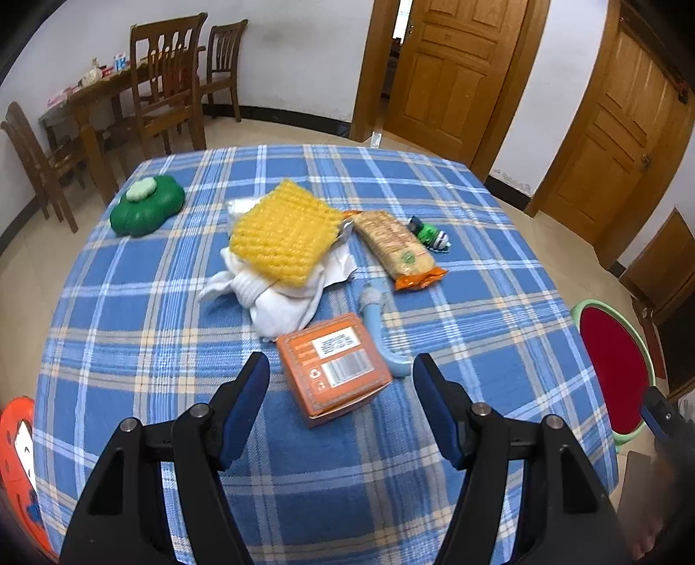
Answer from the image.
### I want to know how far the spot at column 552, row 177 is from the camera.
[A] 0.65 m [B] 1.22 m [C] 2.30 m [D] 0.35 m
B

### Which is nearer to the camera, would you say: the spot at column 399, row 300 or the spot at column 402, row 125?
[A] the spot at column 399, row 300 [B] the spot at column 402, row 125
A

### I want the one farther from the camera, the spot at column 306, row 199 or the spot at column 521, row 273.
[A] the spot at column 521, row 273 [B] the spot at column 306, row 199
A

### Quick one: depth of the spot at column 450, row 136?
[A] 3.34 m [B] 1.59 m
B

### depth of the spot at column 418, row 67
[A] 1.37 m [B] 2.56 m
A

